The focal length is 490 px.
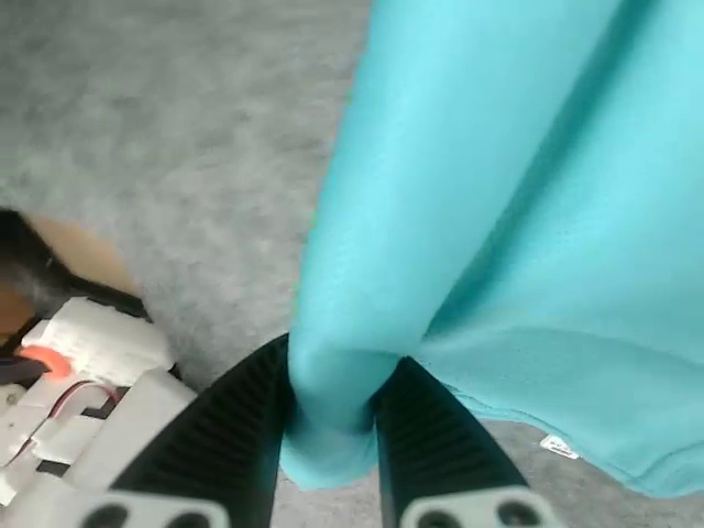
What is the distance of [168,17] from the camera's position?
0.127 m

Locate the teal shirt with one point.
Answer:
[495,220]

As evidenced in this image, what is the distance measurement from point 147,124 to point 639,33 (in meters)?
0.130

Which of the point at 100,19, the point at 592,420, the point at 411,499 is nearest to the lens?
the point at 411,499

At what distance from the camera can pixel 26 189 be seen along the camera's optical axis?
18.5cm

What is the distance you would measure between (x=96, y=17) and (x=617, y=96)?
0.427 feet

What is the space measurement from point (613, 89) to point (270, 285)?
0.124 meters

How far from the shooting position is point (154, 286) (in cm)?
19.7

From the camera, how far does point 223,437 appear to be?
9.1cm

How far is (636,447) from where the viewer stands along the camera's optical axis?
16.2 centimetres

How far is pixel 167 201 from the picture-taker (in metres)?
0.169

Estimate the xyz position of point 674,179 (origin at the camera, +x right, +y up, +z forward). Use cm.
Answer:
(6.7, 1.8, 10.6)

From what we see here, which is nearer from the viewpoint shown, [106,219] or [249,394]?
[249,394]

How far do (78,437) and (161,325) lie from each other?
5.6 centimetres

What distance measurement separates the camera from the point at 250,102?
137mm

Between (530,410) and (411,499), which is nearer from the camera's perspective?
(411,499)

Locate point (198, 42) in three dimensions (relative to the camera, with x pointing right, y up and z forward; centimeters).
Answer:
(-4.2, 5.8, 12.9)

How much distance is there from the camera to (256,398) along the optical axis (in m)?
0.103
